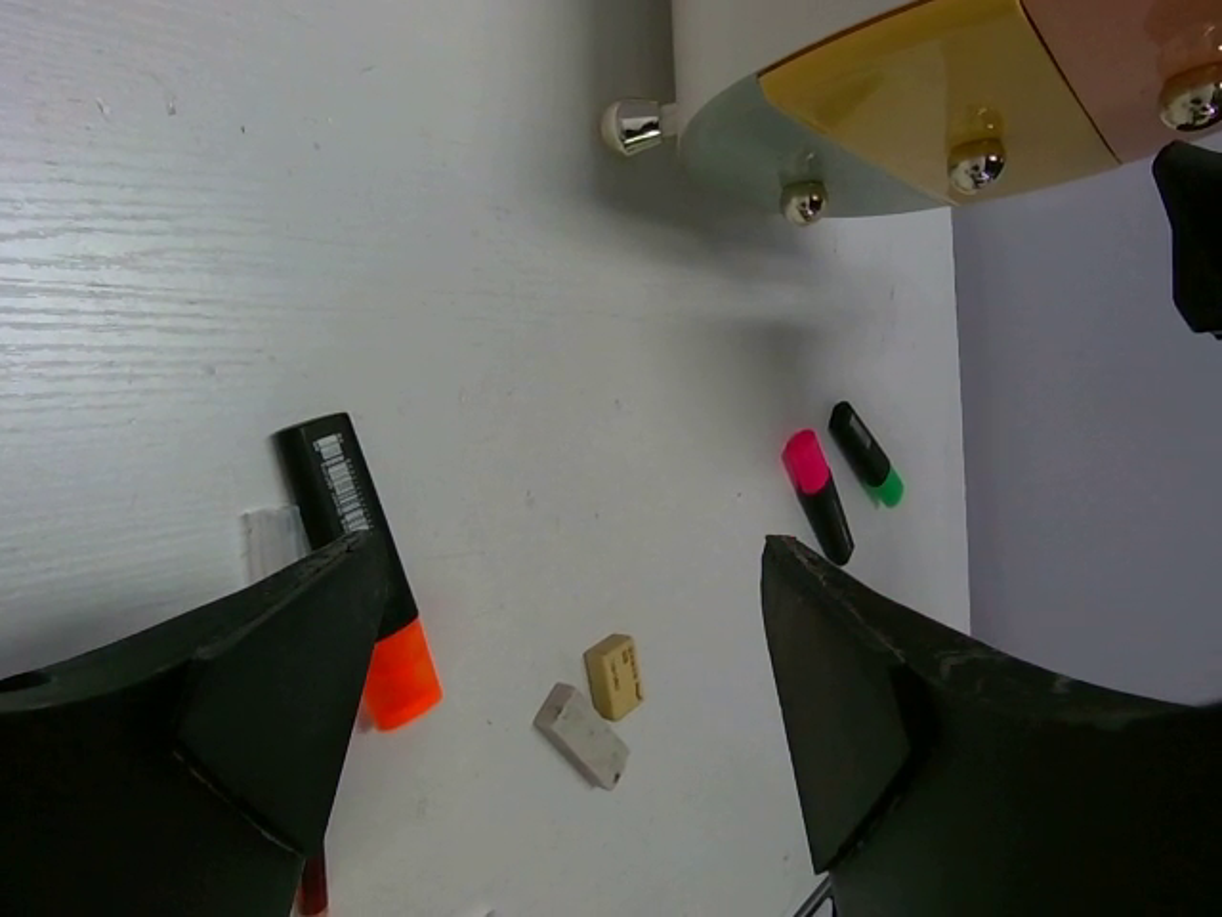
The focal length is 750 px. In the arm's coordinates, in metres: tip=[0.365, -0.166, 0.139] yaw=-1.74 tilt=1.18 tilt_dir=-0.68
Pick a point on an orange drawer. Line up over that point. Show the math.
Orange drawer: at (936, 77)
Going straight down, the gripper lands at: (275, 535)
Gap right in the image ≈ 0.148 m
Gap up in the image ≈ 0.152 m
Image right, in the arm's axes = (cos(yaw), sin(yaw)) = (cos(-1.74), sin(-1.74)) = (-0.168, -0.986)
Image up, in the arm's axes = (-sin(yaw), cos(yaw)) = (0.986, -0.168)
Move = gap right · image right + gap up · image up = 0.148 · (-0.168, -0.986) + 0.152 · (0.986, -0.168) = (0.125, -0.171) m
New position = tip + move = (0.365, -0.166) + (0.125, -0.171) = (0.490, -0.337) m
Distance to move = √(0.125² + (-0.171)²) = 0.212 m
Lined up before moving (within 0.02 m)? 0.212 ≥ 0.02, so no
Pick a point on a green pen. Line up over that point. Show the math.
Green pen: at (871, 467)
Going straight down, the gripper lands at: (275, 535)
Gap right in the image ≈ 0.423 m
Gap up in the image ≈ 0.037 m
Image right, in the arm's axes = (cos(yaw), sin(yaw)) = (cos(-1.74), sin(-1.74)) = (-0.168, -0.986)
Image up, in the arm's axes = (-sin(yaw), cos(yaw)) = (0.986, -0.168)
Move = gap right · image right + gap up · image up = 0.423 · (-0.168, -0.986) + 0.037 · (0.986, -0.168) = (-0.035, -0.423) m
New position = tip + move = (0.365, -0.166) + (-0.035, -0.423) = (0.330, -0.589) m
Distance to move = √((-0.035)² + (-0.423)²) = 0.424 m
Lined up before moving (within 0.02 m)? 0.424 ≥ 0.02, so no
